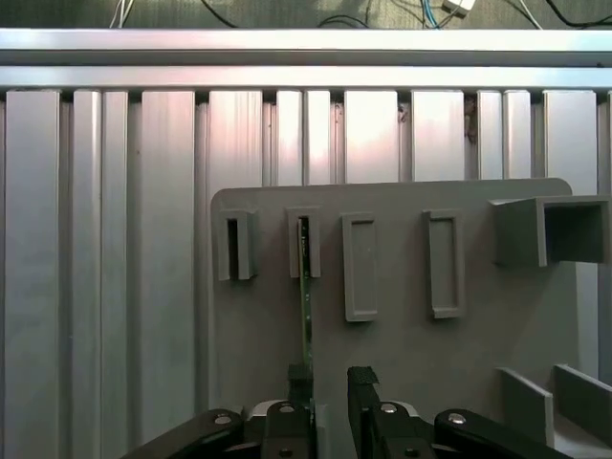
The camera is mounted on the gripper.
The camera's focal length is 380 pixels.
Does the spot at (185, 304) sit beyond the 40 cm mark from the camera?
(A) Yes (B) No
(B)
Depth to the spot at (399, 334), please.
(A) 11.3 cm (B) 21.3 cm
(B)
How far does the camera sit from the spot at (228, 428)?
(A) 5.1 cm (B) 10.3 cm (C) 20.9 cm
(B)
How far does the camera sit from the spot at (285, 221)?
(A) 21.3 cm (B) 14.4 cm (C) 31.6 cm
(A)
